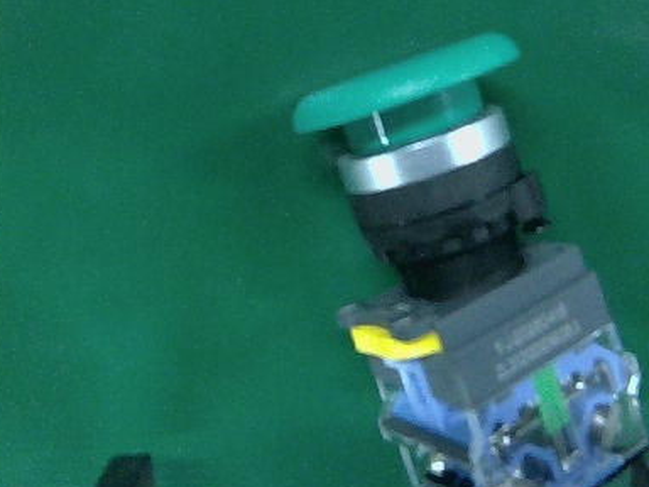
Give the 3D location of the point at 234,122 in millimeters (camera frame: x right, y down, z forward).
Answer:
(-17, -22, 144)

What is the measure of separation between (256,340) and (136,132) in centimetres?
4.6

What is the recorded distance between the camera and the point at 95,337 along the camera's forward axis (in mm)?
152

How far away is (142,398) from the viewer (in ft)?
0.51

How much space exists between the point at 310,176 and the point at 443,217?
0.03 meters

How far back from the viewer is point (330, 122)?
126 mm

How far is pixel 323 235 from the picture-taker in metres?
0.15

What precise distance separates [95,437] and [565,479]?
88 millimetres

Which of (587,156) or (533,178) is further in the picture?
(587,156)

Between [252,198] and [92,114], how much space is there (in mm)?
33

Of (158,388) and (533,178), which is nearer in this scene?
(533,178)

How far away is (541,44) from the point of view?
142 mm

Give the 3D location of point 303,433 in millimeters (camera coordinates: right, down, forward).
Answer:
(-4, 37, 158)

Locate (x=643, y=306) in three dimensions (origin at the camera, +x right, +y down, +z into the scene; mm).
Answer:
(62, 12, 153)

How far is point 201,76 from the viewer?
5.60 inches

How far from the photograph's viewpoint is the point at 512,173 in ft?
0.40

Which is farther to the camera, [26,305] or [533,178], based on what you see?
[26,305]

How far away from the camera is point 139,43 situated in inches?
5.53

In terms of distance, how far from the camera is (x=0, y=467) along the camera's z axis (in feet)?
0.52

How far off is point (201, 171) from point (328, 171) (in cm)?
2.4
